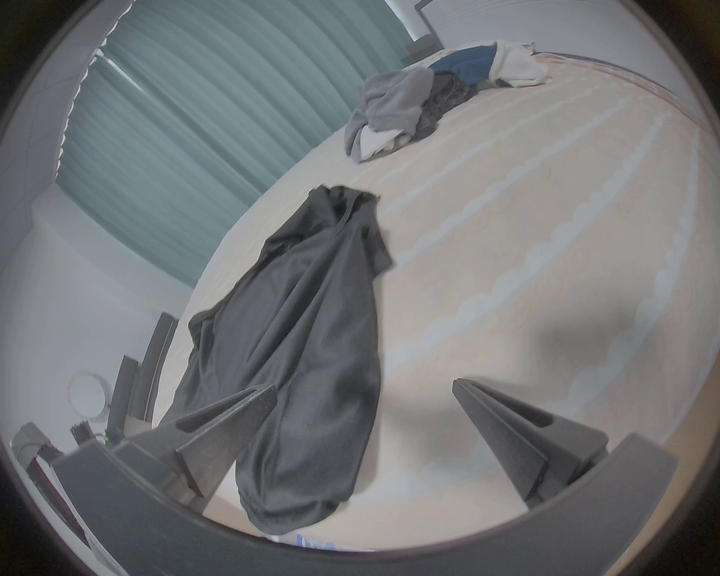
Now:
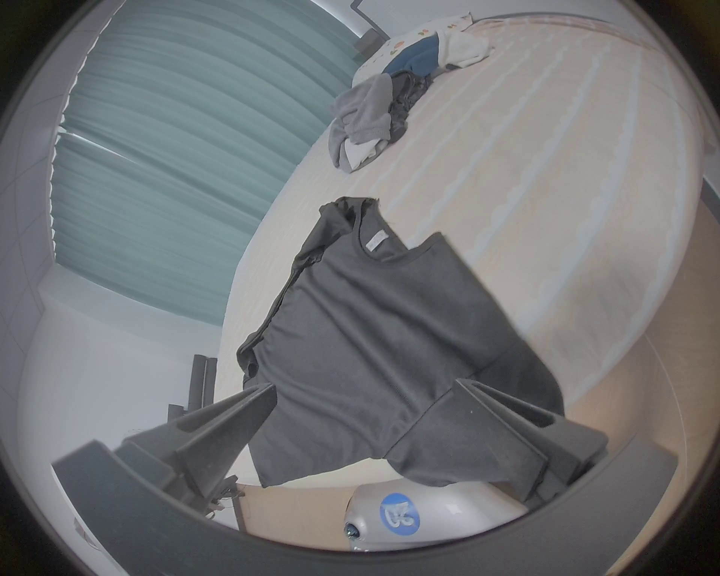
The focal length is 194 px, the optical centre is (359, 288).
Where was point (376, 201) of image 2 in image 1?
[375, 199]
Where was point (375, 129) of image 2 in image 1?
[399, 118]
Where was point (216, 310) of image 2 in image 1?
[194, 272]
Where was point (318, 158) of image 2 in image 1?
[334, 142]
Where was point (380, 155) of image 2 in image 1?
[398, 150]
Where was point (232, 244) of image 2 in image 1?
[227, 210]
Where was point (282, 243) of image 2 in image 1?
[268, 222]
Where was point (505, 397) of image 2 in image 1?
on the gripper
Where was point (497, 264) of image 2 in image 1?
[518, 329]
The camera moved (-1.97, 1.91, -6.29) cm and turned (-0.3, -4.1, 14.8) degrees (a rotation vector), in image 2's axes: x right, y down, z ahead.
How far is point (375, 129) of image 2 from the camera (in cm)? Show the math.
Same point in image 1: (399, 118)
Lens distortion: too large to triangulate
Estimated depth ≈ 30.6 cm
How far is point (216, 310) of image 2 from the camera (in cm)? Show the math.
Same point in image 1: (194, 272)
Lens distortion: too large to triangulate
Estimated depth ≈ 209.5 cm
